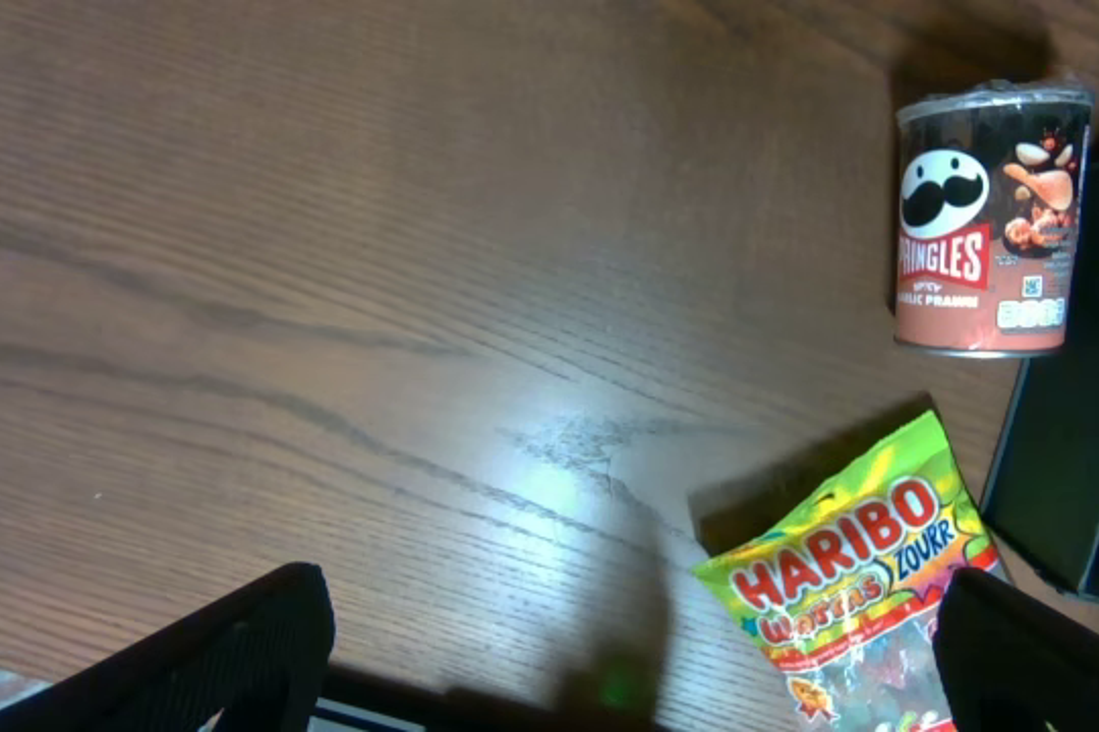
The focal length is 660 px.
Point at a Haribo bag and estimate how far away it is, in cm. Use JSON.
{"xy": [829, 588], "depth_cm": 32.4}
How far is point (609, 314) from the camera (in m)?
0.333
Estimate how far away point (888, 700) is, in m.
0.339
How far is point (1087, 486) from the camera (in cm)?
26.7
